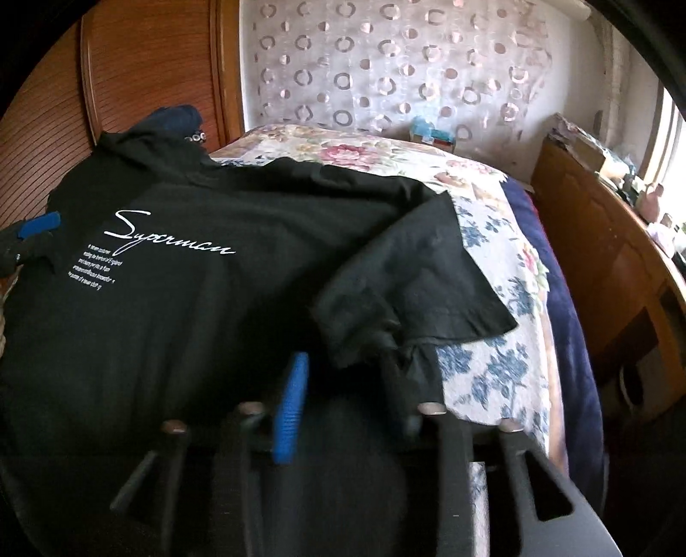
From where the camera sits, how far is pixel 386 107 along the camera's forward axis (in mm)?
1654

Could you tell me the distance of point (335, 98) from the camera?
5.519ft

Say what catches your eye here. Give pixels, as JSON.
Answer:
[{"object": "bedspread", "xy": [493, 265]}, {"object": "wardrobe", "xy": [142, 64]}]

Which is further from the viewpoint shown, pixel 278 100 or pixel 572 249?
pixel 278 100

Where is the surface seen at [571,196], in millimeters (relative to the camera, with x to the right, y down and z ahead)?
(1391, -603, 1168)

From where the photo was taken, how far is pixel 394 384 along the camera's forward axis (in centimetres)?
8.7

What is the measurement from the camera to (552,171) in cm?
136.2

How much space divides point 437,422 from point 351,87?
218.7cm

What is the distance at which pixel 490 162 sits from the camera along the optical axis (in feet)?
5.598

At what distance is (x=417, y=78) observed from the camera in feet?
4.661

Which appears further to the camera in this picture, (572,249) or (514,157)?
(514,157)

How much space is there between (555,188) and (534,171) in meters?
0.376

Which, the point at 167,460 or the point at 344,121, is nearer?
the point at 167,460

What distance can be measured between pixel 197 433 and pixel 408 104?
2.147m

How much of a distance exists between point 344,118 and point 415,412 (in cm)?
222.6

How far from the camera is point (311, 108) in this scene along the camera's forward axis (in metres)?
1.780

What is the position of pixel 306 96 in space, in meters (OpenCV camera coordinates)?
(-0.326, -1.554, 1.708)

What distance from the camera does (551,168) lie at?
4.509 ft
